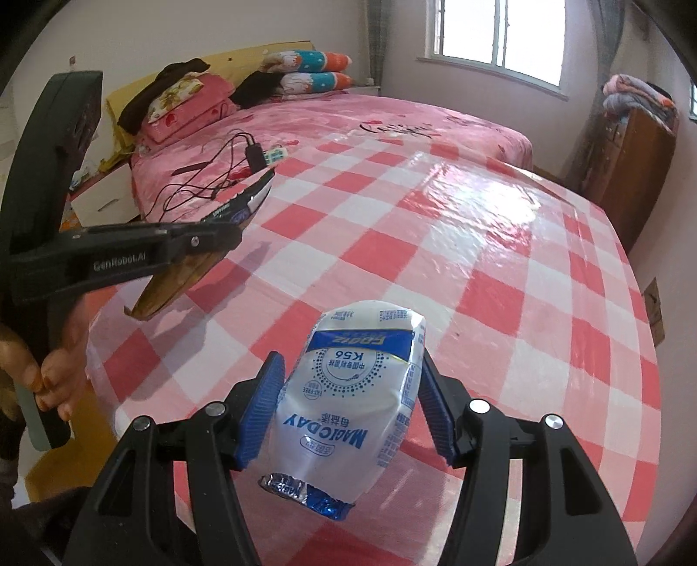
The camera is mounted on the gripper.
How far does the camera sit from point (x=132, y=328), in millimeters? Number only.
189
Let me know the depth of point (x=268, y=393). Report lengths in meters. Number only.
0.092
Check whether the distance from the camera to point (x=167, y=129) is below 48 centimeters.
nope
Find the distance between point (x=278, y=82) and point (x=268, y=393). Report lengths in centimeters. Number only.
224.0
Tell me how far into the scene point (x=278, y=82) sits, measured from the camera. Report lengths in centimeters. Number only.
154.6
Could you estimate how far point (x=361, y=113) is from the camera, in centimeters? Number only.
110.3
